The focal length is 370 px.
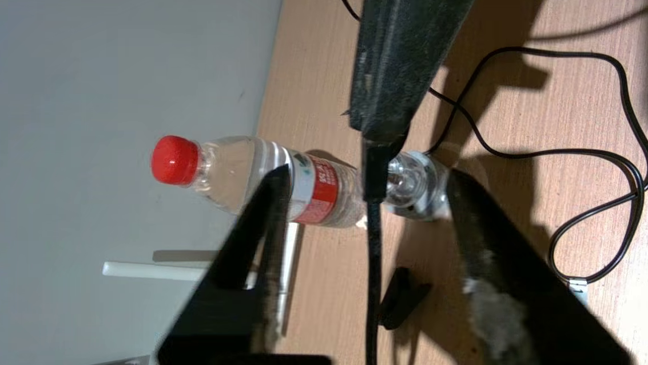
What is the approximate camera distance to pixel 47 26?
38.3 cm

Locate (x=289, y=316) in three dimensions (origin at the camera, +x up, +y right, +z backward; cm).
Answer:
(-15.8, -4.1, -43.6)

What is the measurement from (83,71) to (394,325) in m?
0.412

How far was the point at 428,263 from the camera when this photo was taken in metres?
0.335

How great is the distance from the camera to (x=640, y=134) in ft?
0.810

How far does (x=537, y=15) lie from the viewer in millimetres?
311

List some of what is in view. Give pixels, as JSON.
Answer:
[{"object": "black cable", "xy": [373, 270]}]

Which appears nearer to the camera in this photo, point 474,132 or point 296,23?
point 474,132

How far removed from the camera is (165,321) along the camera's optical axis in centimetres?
47.7

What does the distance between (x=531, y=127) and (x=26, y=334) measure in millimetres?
517

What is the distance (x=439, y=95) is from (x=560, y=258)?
0.173m

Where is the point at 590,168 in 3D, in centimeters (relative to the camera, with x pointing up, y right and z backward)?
(1.0, 19.6, -26.5)

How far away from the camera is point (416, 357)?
1.070ft

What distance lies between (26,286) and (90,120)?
181mm

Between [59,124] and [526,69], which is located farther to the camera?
[59,124]

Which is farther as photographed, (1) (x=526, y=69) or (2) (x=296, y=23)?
(2) (x=296, y=23)

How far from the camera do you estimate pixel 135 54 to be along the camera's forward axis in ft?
1.453

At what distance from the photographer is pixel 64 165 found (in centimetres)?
39.7
